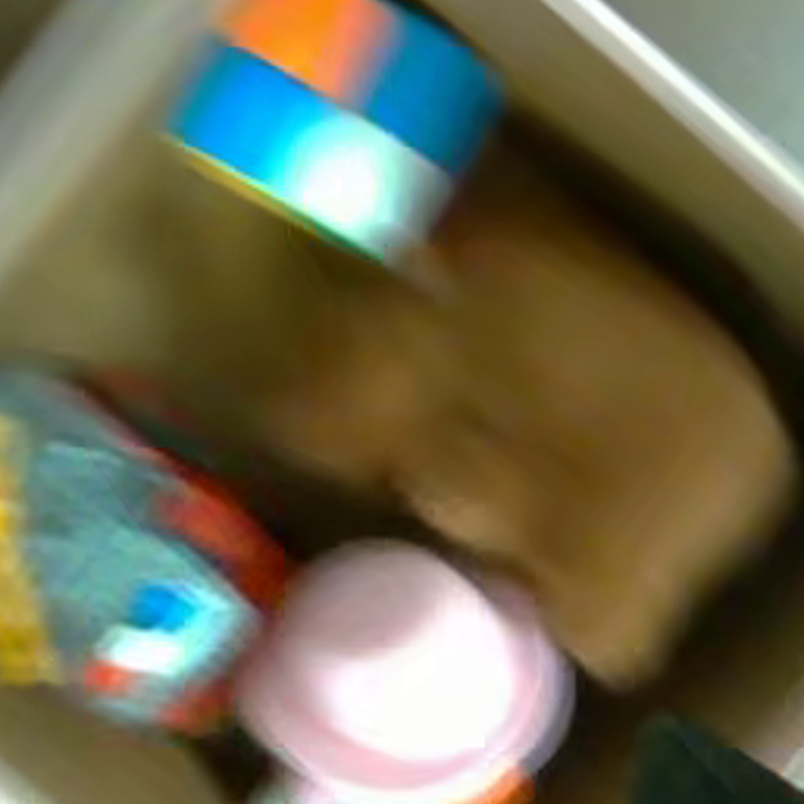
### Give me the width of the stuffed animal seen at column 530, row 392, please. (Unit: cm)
9.6cm

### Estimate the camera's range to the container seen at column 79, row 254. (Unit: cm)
28.7cm

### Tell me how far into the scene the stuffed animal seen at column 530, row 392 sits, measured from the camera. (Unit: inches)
8.4in

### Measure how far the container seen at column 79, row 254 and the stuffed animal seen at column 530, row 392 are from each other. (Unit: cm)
13.8cm

